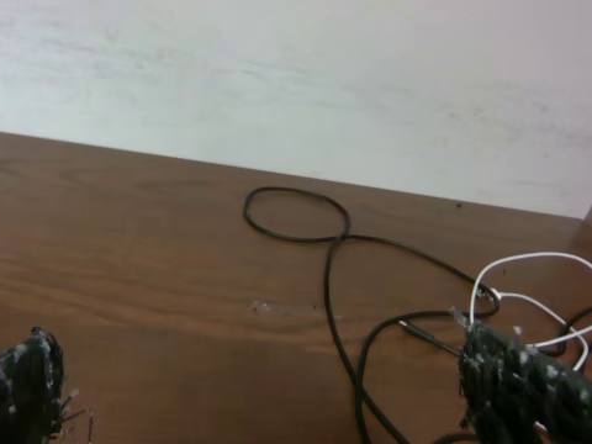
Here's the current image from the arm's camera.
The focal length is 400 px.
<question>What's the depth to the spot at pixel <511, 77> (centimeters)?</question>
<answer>58.2 cm, roughly.</answer>
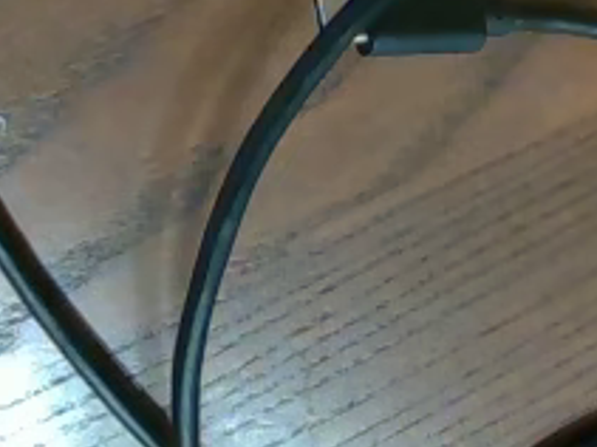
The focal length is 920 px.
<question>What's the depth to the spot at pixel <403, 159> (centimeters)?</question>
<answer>16.1 cm, roughly.</answer>
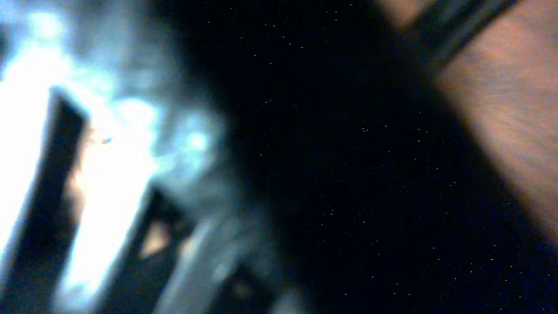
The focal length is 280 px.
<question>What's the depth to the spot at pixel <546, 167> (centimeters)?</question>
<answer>9.3 cm, roughly.</answer>
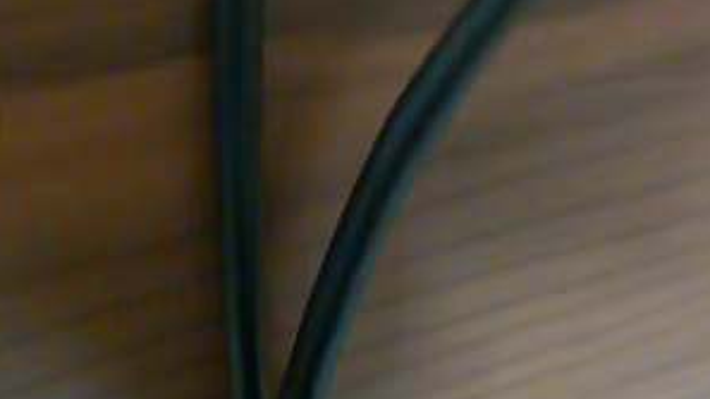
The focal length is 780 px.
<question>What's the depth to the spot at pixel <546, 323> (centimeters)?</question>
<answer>10.3 cm, roughly.</answer>
